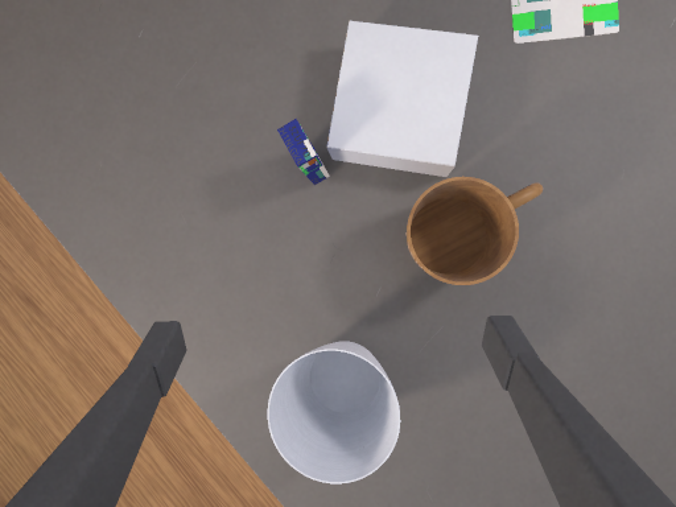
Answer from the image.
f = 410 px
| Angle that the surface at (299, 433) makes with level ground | 82 deg |
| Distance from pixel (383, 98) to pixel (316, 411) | 266 mm |
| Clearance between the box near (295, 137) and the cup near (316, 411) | 131 mm |
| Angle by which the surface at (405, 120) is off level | 0 deg |
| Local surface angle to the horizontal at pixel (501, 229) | 87 deg |
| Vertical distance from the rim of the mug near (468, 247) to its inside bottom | 65 mm |
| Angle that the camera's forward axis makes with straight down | 6 deg |
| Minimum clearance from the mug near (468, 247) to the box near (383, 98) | 15 mm |
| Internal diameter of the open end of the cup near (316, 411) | 88 mm |
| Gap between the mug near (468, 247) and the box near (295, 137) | 79 mm |
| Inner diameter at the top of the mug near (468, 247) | 72 mm |
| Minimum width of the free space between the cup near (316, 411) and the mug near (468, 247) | 72 mm |
